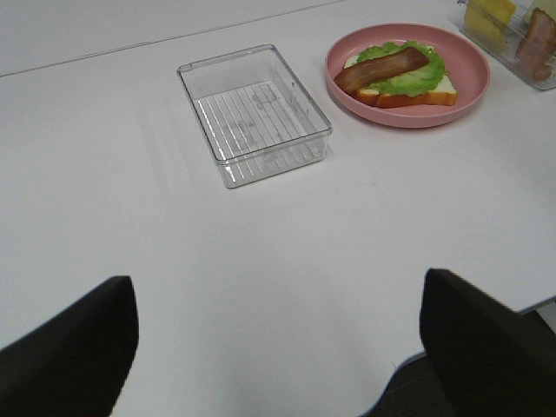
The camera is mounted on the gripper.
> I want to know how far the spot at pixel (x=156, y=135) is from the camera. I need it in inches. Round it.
21
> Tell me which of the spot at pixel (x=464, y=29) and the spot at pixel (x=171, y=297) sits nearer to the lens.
spot at pixel (x=171, y=297)
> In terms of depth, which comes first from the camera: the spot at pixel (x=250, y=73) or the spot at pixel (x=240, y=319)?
spot at pixel (x=240, y=319)
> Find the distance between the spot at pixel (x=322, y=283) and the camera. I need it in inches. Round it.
16
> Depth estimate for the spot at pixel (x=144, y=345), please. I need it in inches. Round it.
14
